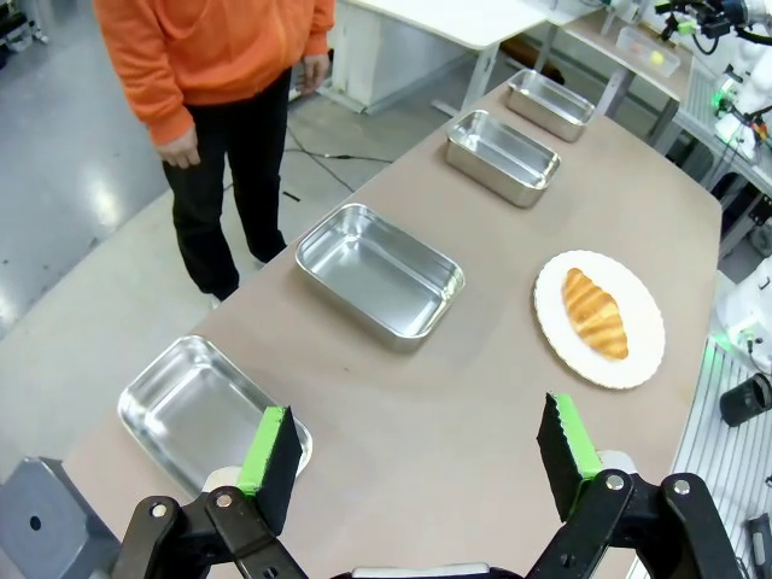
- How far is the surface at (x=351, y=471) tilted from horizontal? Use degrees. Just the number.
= 0
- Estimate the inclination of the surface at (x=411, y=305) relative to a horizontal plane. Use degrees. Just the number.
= 2
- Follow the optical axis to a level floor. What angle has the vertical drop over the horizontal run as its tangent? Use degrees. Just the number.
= 56
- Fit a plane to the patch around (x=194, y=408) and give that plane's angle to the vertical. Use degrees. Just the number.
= 87
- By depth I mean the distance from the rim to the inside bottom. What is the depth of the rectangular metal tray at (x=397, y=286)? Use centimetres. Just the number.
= 4.8
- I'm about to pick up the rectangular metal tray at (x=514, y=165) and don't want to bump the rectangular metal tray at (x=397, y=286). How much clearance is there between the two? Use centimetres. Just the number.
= 19.8
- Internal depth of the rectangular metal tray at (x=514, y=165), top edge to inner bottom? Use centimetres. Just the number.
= 4.8
